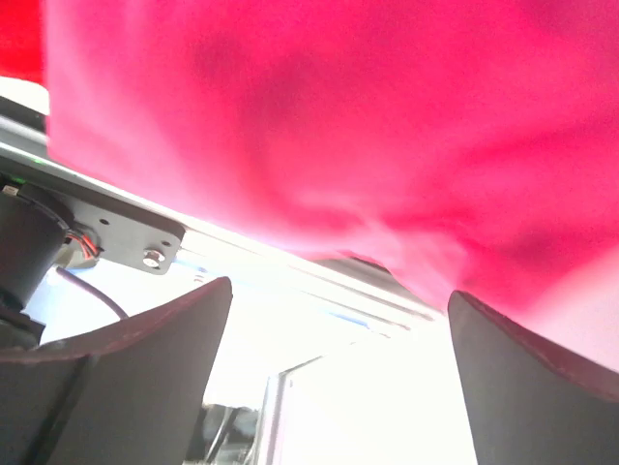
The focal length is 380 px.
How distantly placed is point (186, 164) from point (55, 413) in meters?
0.10

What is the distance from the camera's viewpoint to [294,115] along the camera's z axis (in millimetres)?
119

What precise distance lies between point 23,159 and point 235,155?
16.7 centimetres

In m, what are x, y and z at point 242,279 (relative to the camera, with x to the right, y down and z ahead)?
(-0.057, 0.035, 0.313)

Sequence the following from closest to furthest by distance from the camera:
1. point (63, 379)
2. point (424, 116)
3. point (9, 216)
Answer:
1. point (63, 379)
2. point (424, 116)
3. point (9, 216)

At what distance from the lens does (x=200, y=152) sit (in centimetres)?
13.7

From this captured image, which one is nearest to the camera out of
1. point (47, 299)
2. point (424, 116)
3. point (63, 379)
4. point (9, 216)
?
point (63, 379)

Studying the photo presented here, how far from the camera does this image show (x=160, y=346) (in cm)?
9.3

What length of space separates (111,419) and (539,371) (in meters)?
0.09

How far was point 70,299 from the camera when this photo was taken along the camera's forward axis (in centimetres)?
33.8

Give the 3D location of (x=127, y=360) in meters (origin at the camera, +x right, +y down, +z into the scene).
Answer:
(-0.039, 0.026, 0.080)

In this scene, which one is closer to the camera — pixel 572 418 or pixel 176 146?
pixel 572 418

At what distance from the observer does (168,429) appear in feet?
0.33

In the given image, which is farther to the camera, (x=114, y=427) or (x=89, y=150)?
(x=89, y=150)

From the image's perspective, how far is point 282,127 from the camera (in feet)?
0.40

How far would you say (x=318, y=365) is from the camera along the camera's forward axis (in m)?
0.44

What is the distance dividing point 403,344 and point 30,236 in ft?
0.95

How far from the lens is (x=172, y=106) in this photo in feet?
0.41

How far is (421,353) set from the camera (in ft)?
1.03

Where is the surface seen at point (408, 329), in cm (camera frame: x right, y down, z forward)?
(8.8, 8.2, 33.7)

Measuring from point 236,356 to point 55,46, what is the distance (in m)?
0.40

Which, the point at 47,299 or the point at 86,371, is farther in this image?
the point at 47,299
